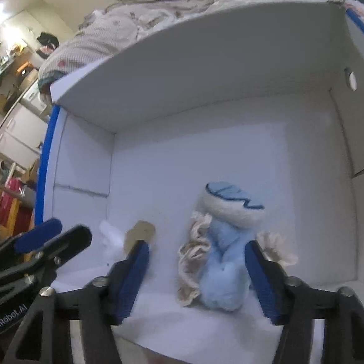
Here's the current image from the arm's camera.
Question: Along the viewing direction, how far away is point [201, 103]? (Unit: mm) No need to be exact. Reply in plain English.
Answer: Looks like 230 millimetres.

Question: How far into the scene is the blue plush at [225, 254], counting from the camera? (Unit: mm) No need to be exact. Reply in plain English.
Answer: The blue plush at [225, 254] sits about 153 millimetres away.

Question: What is the range offset of point [362, 167] behind point [129, 301]? (Unit: mm) No need to be exact. Reply in plain English.
Answer: The gap is 40 millimetres.

Question: Estimate how far from the lens point [76, 314] is. (Unit: mm) No need to be exact. Reply in plain English.
Answer: 61 millimetres, roughly.

Question: From this vantage point, how far off is point [152, 201]? (Unit: mm) No need to be exact. Reply in plain English.
Answer: Around 241 millimetres.

Question: How far are point [76, 314] and the blue plush at [225, 254] from each other? (Unit: mm) No need to be exact. Reply in plain English.
Answer: Roughly 125 millimetres.

Question: dist point [362, 167] to point [262, 278]? (Unit: mm) No need to be exact. Reply in plain English.
Answer: I'd say 144 millimetres.

Question: So how far away from us is point [230, 144] in this picture? (Unit: mm) No need to be exact. Reply in plain English.
Answer: Approximately 208 millimetres.

